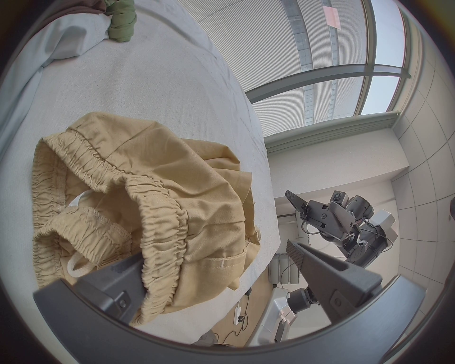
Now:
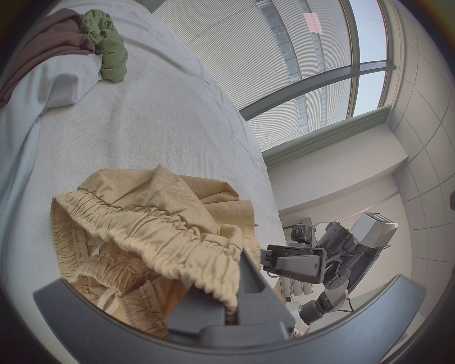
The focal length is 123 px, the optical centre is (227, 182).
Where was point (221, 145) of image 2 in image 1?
[223, 119]
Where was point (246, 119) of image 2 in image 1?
[251, 101]
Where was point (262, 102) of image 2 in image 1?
[269, 87]
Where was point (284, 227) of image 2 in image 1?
[278, 216]
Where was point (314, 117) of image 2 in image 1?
[321, 110]
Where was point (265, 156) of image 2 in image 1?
[266, 141]
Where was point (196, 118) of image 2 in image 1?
[200, 87]
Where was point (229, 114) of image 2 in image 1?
[235, 91]
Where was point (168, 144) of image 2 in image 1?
[168, 105]
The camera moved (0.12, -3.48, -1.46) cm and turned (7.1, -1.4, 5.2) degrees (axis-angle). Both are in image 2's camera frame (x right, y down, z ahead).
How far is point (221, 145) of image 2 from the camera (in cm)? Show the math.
Match in image 1: (223, 119)
Lens distortion: too large to triangulate
Estimated depth ≈ 45.7 cm
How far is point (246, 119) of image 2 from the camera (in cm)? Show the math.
Match in image 1: (251, 101)
Lens distortion: too large to triangulate
Estimated depth ≈ 132.6 cm
